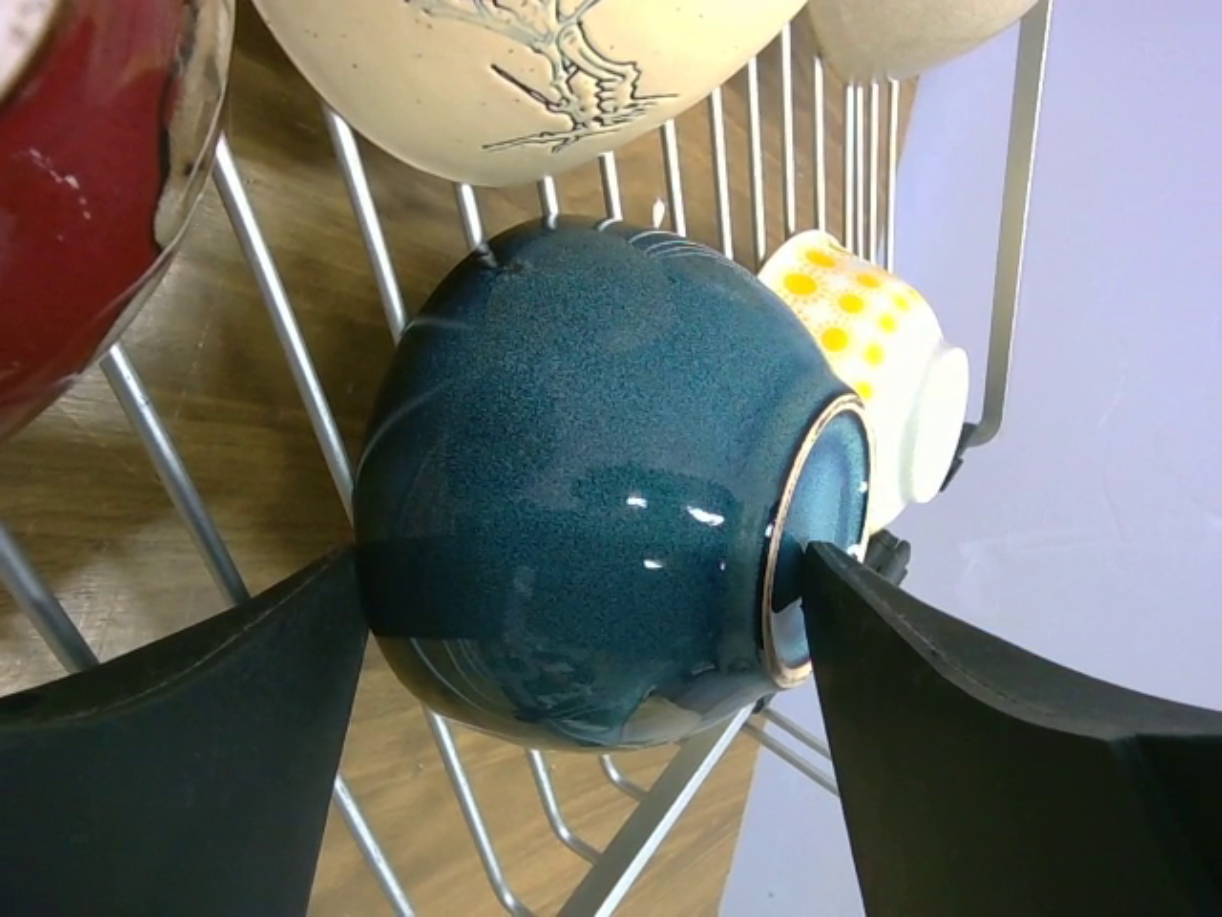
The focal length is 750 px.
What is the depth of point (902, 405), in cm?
23.1
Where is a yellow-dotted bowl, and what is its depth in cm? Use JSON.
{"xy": [875, 329], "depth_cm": 23.2}
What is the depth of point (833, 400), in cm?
13.8
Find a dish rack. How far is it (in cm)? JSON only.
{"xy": [701, 759], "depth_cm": 23.1}
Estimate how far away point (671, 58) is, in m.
0.113
